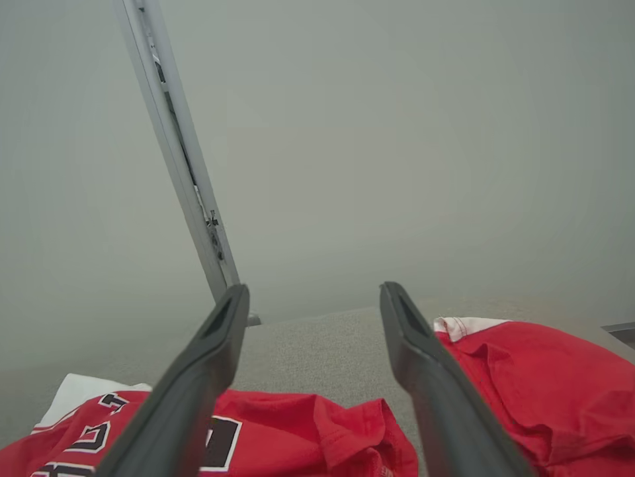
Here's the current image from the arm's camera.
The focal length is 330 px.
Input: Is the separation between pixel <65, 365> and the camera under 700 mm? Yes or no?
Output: Yes
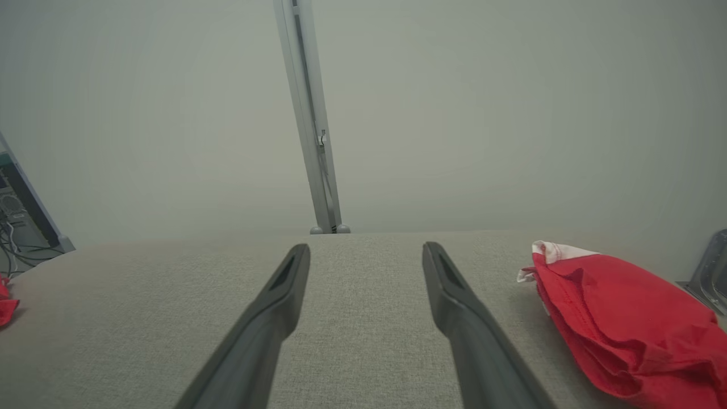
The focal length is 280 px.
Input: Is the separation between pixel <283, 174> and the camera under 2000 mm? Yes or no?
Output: Yes
